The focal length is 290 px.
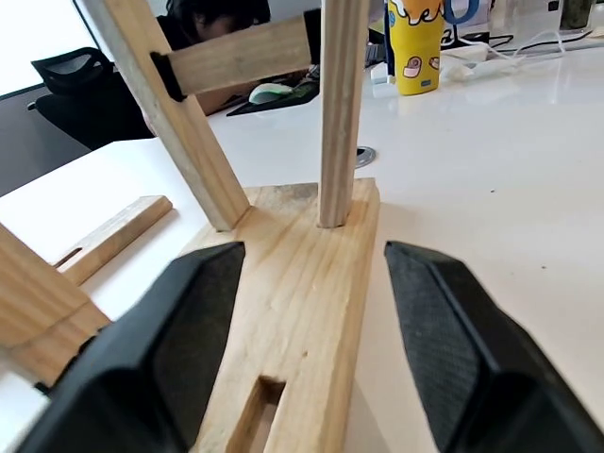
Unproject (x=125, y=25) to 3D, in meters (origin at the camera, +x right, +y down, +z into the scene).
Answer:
(-0.099, -0.118, 0.155)

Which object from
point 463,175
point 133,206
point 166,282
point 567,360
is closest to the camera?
point 166,282

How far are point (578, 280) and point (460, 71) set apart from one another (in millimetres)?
483

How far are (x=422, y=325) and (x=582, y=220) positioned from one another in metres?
0.173

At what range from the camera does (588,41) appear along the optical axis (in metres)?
0.495

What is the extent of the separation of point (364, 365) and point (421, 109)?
0.390 m

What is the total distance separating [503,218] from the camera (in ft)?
0.625

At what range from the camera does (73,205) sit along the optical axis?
44.1cm

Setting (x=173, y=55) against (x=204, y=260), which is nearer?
(x=204, y=260)

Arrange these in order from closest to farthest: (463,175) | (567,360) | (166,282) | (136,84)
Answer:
(166,282), (567,360), (136,84), (463,175)

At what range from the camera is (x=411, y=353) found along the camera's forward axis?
8.1cm

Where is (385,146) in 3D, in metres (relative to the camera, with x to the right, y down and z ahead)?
(0.092, -0.110, 0.334)

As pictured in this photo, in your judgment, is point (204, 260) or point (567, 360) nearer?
point (204, 260)

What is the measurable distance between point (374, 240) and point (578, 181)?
5.97 inches

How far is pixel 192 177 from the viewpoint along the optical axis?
19.9cm

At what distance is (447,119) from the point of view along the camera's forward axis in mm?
356

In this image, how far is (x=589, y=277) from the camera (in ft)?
0.464

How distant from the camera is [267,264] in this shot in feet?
0.578

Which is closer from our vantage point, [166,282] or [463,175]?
[166,282]

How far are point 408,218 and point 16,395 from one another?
27.9 cm

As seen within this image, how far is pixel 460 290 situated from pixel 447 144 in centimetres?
28.2

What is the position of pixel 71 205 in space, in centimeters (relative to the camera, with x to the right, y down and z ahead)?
(-36.4, -5.5, 44.3)

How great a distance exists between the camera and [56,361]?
0.421ft
